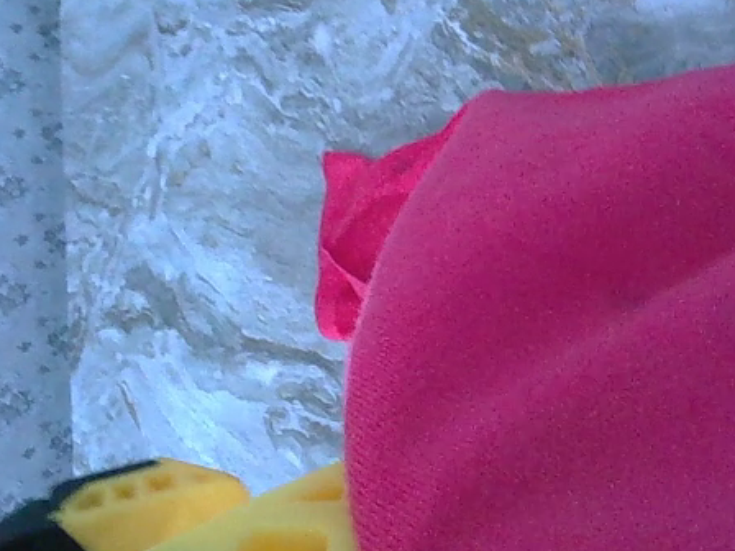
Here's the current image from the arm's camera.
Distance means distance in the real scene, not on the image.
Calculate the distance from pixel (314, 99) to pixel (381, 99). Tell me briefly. Estimated: 2 inches.
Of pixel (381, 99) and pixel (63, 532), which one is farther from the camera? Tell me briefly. That's pixel (381, 99).
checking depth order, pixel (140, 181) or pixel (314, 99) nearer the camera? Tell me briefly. Pixel (314, 99) is closer.
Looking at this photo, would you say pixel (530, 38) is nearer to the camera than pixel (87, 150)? yep
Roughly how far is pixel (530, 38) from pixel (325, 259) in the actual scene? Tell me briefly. Straight line: 7 inches.
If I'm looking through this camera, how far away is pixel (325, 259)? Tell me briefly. Pixel (325, 259) sits about 16 inches away.
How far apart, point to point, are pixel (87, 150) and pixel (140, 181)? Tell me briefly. The distance is about 4 inches.
